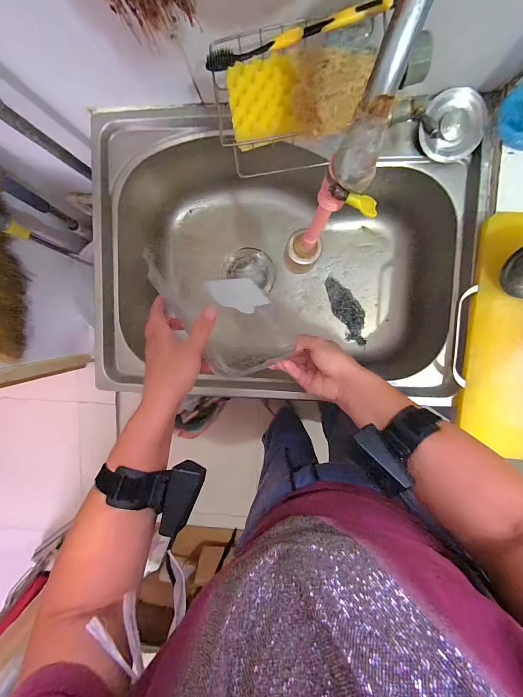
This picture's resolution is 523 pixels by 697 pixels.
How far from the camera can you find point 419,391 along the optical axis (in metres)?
0.507

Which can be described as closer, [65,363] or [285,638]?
[285,638]

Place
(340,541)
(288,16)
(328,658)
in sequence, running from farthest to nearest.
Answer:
(288,16), (340,541), (328,658)

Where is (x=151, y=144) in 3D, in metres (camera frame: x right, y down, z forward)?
(-0.177, -0.327, 0.519)

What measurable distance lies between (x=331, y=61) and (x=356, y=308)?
40.1cm

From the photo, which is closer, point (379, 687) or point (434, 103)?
point (379, 687)

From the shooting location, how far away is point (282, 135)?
13.25 inches

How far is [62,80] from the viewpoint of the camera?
1.453 feet

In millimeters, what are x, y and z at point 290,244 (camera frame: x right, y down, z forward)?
(35, -123, 382)

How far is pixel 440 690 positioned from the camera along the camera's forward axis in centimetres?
16.9

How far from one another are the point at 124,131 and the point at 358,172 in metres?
0.445

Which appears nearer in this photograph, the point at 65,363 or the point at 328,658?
the point at 328,658

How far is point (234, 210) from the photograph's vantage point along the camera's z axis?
66.8cm

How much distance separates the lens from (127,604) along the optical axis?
0.273m

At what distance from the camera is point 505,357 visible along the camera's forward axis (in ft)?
1.516

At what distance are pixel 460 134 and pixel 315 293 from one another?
335 mm

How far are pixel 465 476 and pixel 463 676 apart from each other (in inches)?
6.65

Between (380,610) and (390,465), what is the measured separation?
0.133 meters

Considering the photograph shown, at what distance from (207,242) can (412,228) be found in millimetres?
399

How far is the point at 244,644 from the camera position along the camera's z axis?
217mm

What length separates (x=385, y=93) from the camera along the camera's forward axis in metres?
0.187

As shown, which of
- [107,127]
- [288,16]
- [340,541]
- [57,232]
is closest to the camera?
[340,541]

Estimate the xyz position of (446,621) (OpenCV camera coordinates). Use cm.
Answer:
(11.1, 16.3, 19.3)
